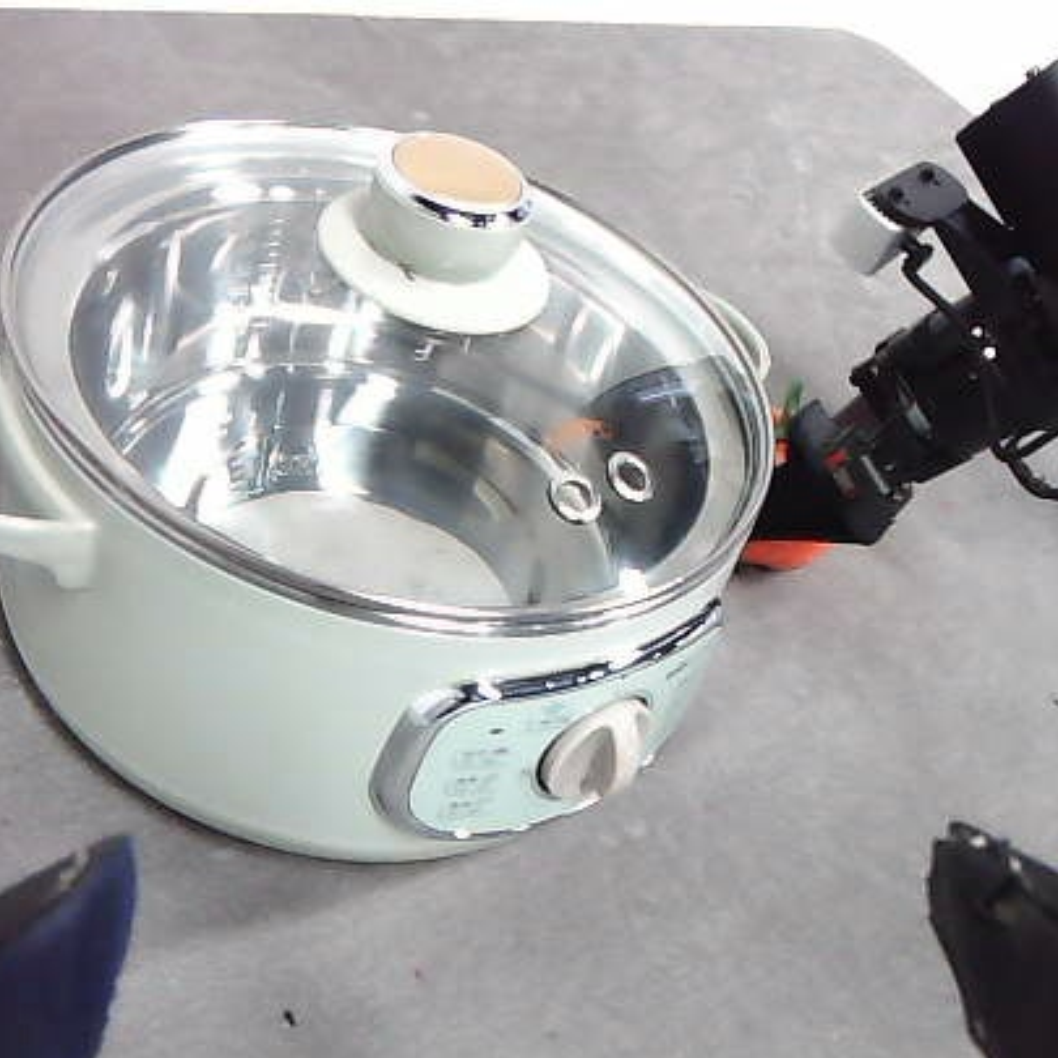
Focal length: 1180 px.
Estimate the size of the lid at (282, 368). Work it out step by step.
Actual size ≈ 24.3 cm
Edges: (8, 346), (766, 408)
Apparent size = √((766 − 8)² + (408 − 346)²) = 761 px
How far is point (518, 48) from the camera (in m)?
0.888
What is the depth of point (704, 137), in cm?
86.7
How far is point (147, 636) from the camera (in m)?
0.326
